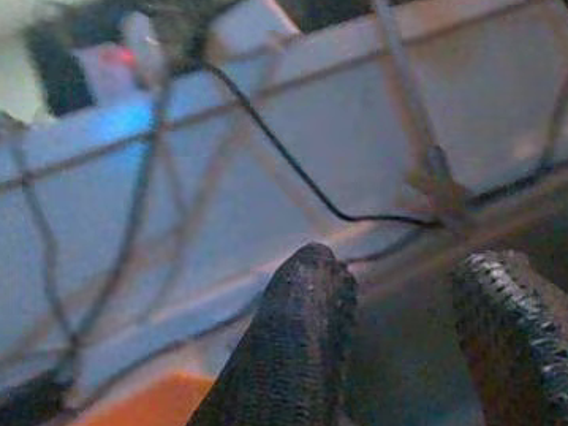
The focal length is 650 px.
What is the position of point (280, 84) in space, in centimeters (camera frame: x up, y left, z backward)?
(12.3, 0.1, -62.9)

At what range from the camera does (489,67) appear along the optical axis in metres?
0.69

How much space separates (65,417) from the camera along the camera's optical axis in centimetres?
54.0

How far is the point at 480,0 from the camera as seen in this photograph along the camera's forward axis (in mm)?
666

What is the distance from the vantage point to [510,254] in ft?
0.31

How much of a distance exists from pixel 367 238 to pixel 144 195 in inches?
8.84

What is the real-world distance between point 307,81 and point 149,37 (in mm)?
154

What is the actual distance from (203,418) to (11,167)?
55.0 cm

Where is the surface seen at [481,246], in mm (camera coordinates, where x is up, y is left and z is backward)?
(-33, -192, -600)

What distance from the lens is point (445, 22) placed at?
661 millimetres

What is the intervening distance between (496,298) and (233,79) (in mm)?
539

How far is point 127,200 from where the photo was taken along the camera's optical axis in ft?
1.98

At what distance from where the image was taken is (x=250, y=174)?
64.0 cm

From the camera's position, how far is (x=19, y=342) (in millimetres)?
587

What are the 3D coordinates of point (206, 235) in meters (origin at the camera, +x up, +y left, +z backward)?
(-0.022, 0.073, -0.634)

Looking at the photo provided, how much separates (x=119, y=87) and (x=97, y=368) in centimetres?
26.7

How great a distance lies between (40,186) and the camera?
584 millimetres

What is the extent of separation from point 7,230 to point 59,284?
0.207 ft
